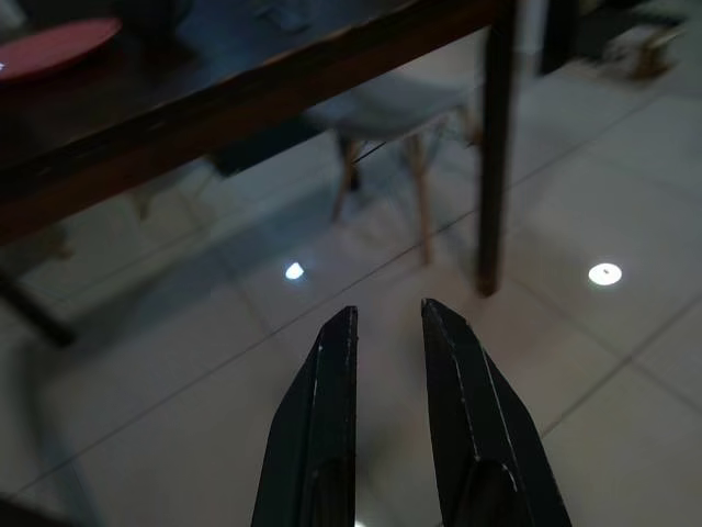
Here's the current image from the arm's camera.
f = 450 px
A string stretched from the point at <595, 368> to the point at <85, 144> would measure 94.9cm.
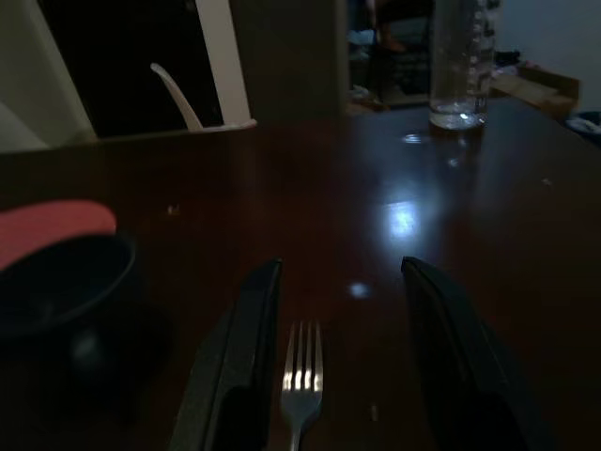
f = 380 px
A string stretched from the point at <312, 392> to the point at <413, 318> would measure 11.9cm.
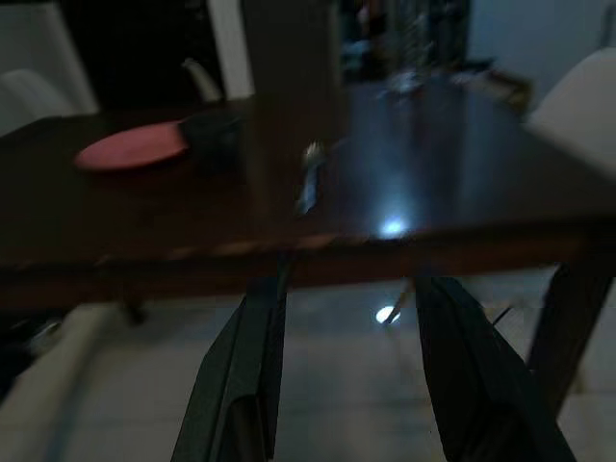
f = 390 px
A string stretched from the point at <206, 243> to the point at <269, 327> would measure 32.5cm.
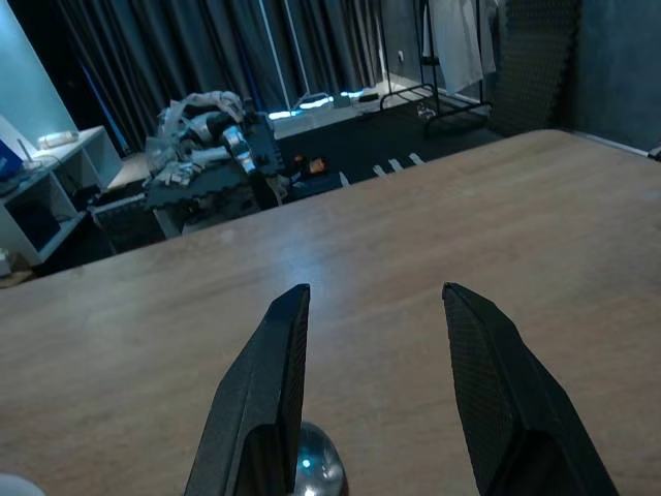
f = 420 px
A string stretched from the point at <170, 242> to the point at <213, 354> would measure 22.5cm.
